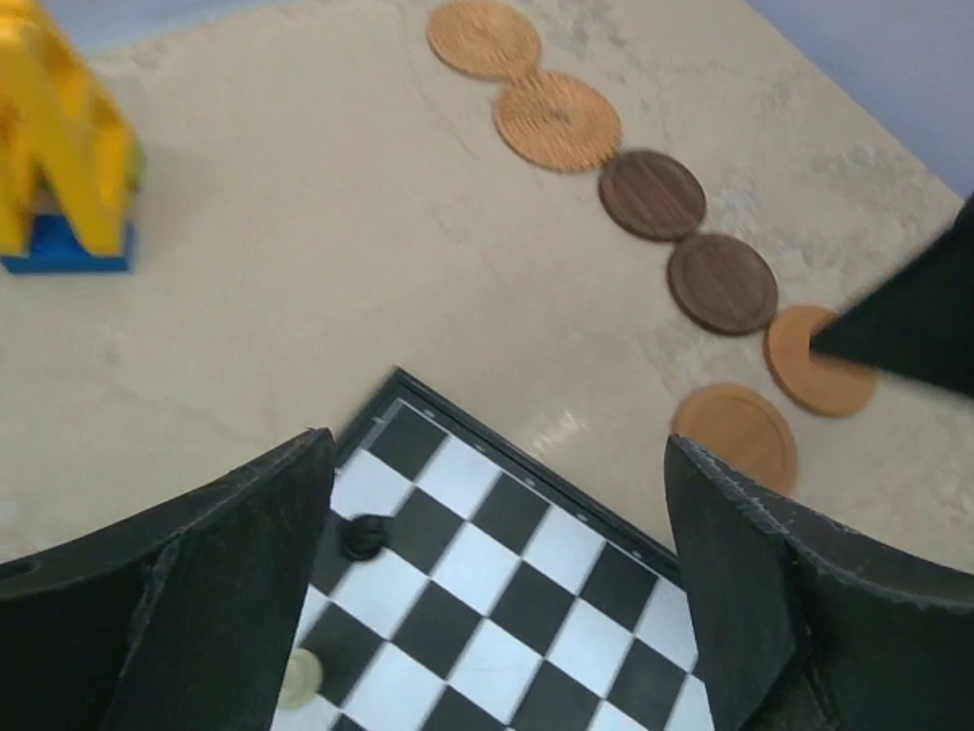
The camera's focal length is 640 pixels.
axial distance tip to the dark brown coaster seen at 650,193: 34.5 centimeters
lateral move to align with the light tan round wooden coaster seen at 827,387: Right by 22.4 centimeters
the dark brown coaster seen at 650,193 left/right of gripper: Right
